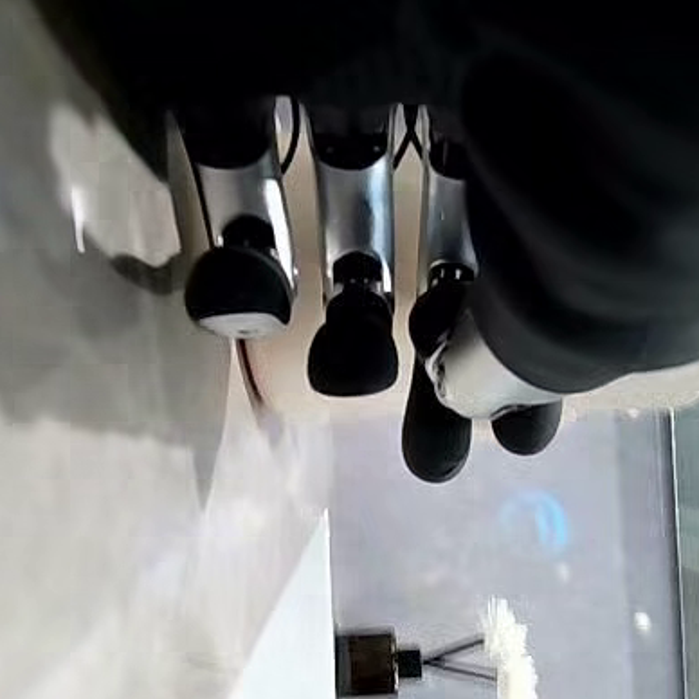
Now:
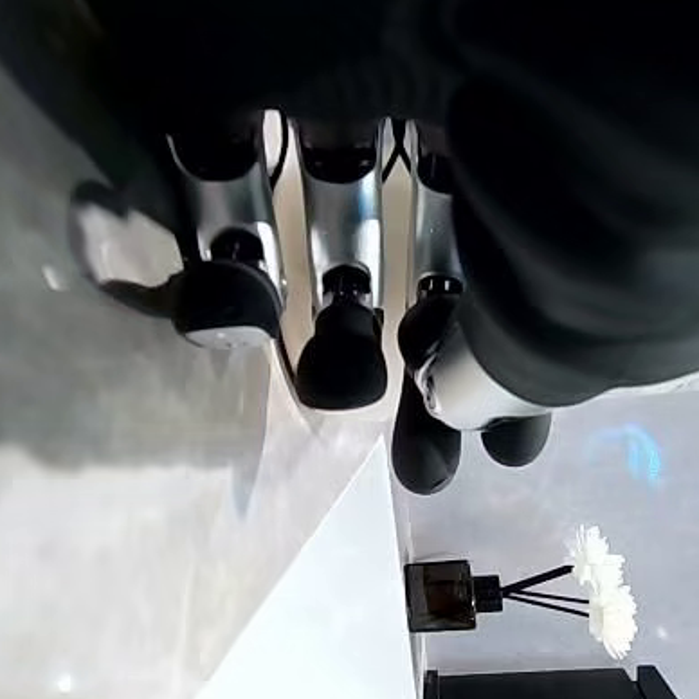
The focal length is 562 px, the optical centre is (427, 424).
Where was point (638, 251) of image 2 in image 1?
on the gripper
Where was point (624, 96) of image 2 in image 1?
on the gripper
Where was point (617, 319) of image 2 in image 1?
on the gripper
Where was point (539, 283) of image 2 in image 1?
on the gripper
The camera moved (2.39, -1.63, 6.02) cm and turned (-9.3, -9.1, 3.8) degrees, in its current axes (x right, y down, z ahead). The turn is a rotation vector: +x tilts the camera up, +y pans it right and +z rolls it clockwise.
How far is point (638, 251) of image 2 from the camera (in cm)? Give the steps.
Same point in image 1: it moves with the camera, so can't triangulate
Depth by eye ≈ 5.3 cm
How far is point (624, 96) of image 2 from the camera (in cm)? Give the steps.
Same point in image 1: it moves with the camera, so can't triangulate
Depth by eye ≈ 4.5 cm
